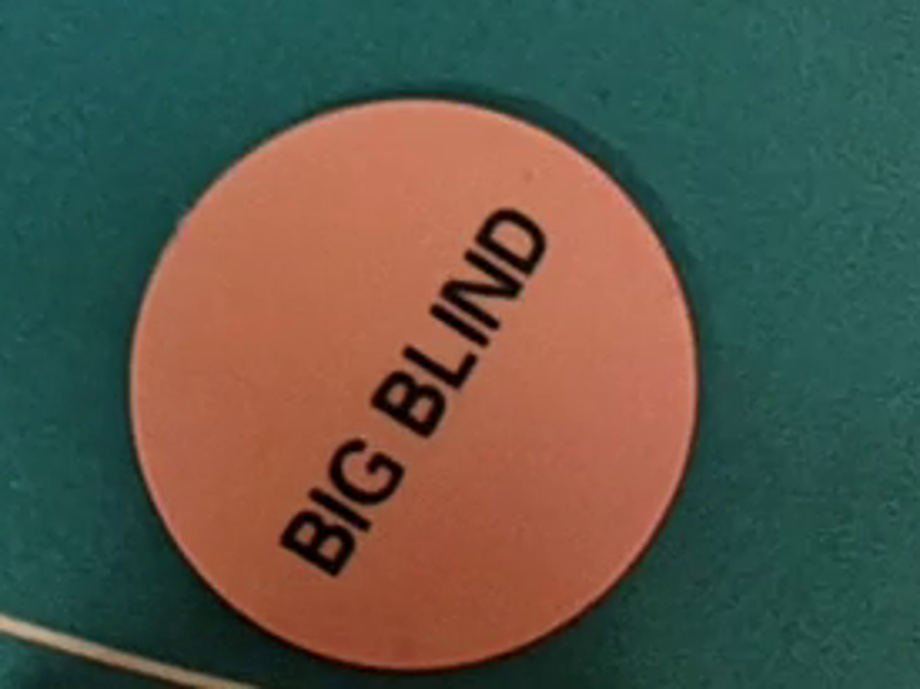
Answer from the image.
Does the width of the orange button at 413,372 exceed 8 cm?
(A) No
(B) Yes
A
